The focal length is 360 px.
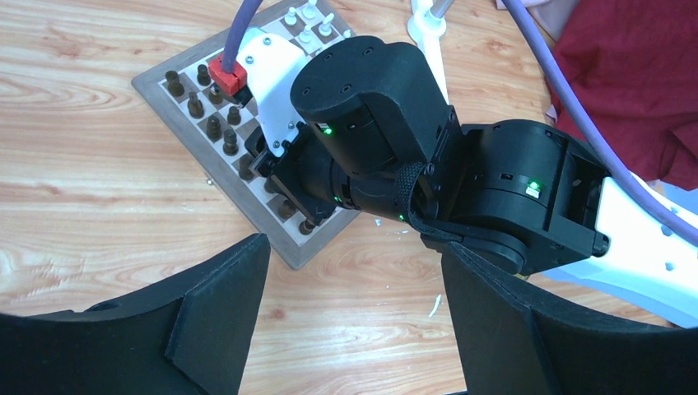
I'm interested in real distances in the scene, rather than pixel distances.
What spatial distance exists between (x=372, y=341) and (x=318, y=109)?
34.8 cm

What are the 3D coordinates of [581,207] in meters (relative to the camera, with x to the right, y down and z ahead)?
(0.120, 0.004, 0.187)

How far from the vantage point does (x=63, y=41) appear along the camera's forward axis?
1.338 ft

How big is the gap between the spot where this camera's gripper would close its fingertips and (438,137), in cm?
8.3

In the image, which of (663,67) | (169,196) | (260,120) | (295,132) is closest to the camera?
(260,120)

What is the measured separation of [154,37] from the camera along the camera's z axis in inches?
17.47

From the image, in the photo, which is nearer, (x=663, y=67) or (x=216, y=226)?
(x=216, y=226)

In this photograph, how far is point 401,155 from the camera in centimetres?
19.0

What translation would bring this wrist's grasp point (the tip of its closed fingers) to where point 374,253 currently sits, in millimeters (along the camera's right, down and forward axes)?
(26, 51, 319)

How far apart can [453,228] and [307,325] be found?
283 mm

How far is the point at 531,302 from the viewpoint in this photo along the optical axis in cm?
8.2

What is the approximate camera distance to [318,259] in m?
0.443

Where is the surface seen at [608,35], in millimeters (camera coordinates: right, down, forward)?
(423, -276, 586)

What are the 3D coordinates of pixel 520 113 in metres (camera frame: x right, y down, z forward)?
(0.290, -0.153, 0.621)

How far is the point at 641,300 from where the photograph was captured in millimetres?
205

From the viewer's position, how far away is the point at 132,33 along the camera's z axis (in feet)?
1.429

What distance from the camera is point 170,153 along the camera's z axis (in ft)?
1.368

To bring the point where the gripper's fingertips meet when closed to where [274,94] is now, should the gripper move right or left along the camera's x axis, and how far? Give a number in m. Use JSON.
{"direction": "left", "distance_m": 0.053}

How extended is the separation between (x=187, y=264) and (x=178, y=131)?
0.151 m

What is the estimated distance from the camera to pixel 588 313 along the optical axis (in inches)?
2.93

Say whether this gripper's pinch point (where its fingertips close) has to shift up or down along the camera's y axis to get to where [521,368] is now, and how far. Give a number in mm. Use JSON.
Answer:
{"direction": "down", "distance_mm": 18}

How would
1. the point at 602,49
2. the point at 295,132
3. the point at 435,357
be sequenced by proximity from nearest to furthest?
the point at 295,132
the point at 435,357
the point at 602,49

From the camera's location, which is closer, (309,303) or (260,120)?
(260,120)

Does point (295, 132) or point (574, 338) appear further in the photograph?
point (295, 132)

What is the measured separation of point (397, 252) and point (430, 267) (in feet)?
0.169

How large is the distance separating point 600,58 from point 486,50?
18.9cm

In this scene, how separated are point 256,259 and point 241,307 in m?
0.020
